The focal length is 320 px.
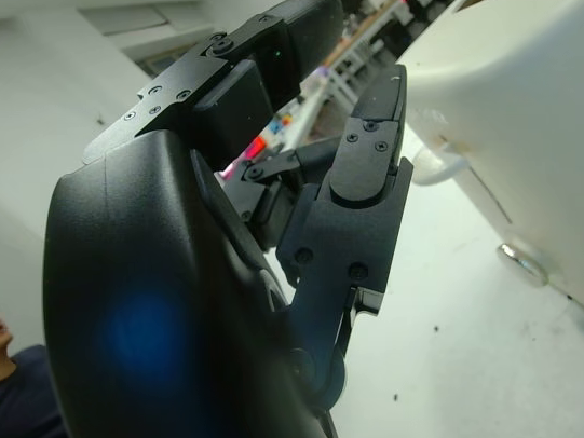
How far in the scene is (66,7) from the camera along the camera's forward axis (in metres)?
2.48

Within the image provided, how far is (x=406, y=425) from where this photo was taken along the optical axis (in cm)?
21.4

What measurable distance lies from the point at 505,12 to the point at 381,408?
0.25 meters

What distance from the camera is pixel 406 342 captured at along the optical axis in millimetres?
261

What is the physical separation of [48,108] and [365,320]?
244.9 cm

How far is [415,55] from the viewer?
16.9 cm

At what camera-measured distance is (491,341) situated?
21.0 cm

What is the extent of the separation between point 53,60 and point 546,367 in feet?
9.63

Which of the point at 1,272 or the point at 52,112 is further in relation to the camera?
the point at 52,112

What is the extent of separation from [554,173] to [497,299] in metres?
0.14

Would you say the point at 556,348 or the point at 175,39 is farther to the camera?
the point at 175,39

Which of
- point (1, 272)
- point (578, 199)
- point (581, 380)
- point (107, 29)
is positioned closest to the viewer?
point (578, 199)

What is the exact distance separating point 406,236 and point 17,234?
1896 millimetres

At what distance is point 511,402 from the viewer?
17.8cm

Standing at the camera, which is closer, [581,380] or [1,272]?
[581,380]

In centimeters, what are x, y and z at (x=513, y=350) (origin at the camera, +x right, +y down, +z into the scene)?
(13.5, 8.0, 19.6)

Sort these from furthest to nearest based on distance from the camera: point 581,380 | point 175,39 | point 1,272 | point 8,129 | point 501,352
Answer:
point 175,39 → point 8,129 → point 1,272 → point 501,352 → point 581,380

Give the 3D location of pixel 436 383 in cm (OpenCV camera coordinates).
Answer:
(9.8, 11.2, 21.9)

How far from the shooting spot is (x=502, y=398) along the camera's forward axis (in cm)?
18.3

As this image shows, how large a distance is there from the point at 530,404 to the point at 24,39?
304.2 centimetres

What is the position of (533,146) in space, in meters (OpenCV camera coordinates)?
(0.087, -0.026, 0.115)

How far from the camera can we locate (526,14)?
10.2 cm

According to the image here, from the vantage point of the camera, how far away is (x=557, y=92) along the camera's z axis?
0.10 m
